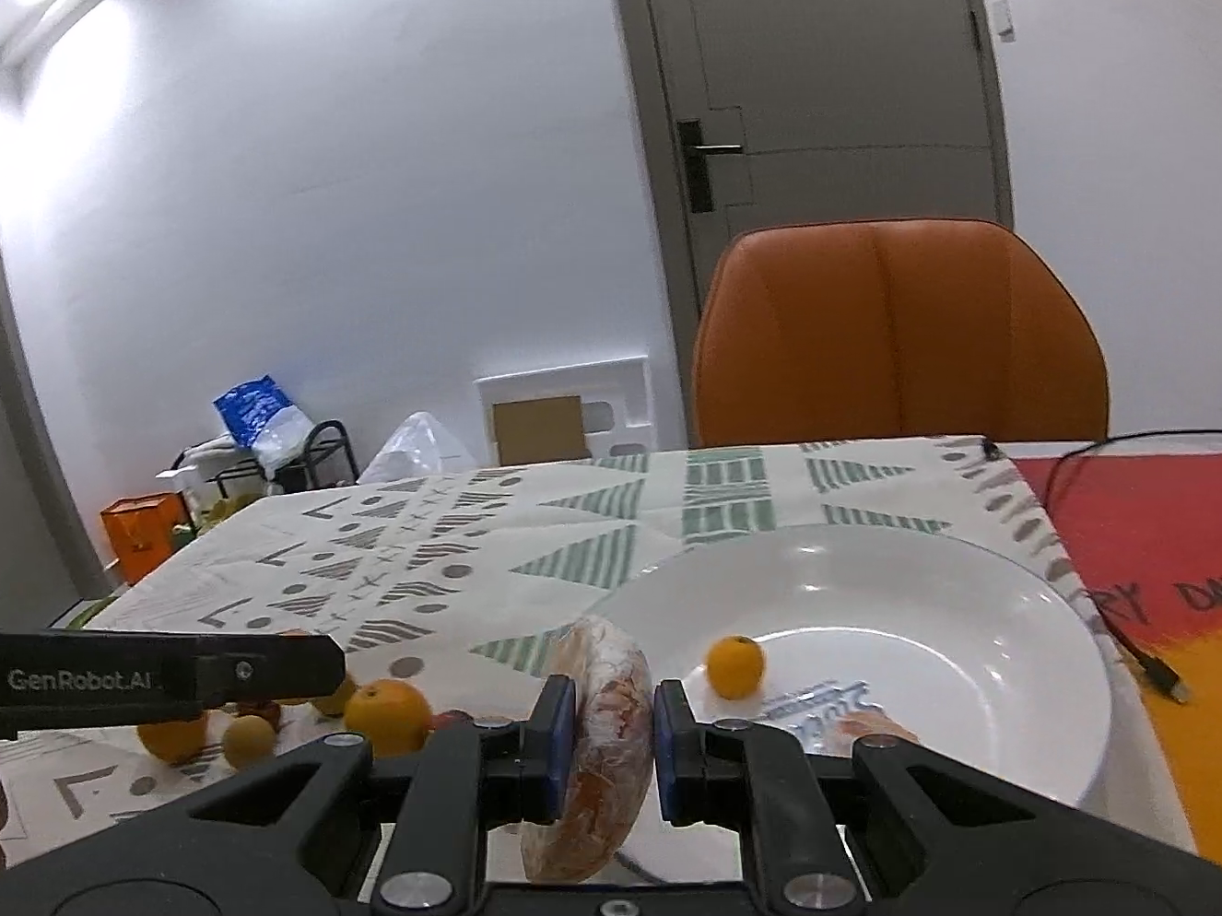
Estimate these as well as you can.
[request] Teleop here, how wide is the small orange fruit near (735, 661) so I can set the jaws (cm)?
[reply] 2.3 cm
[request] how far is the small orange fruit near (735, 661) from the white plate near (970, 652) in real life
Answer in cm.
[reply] 10.0 cm
